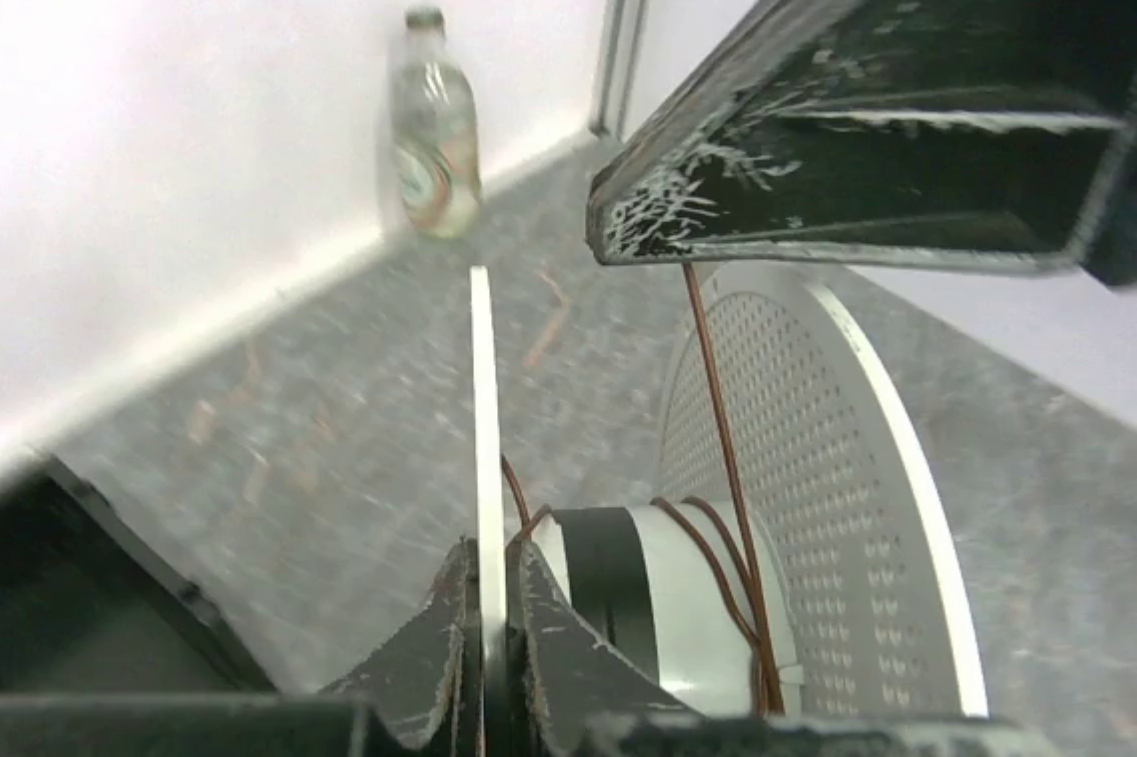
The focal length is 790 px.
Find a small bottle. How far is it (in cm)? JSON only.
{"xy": [432, 122], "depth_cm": 58.7}
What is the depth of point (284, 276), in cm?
62.9
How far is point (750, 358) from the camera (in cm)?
18.2
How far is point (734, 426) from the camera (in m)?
0.19
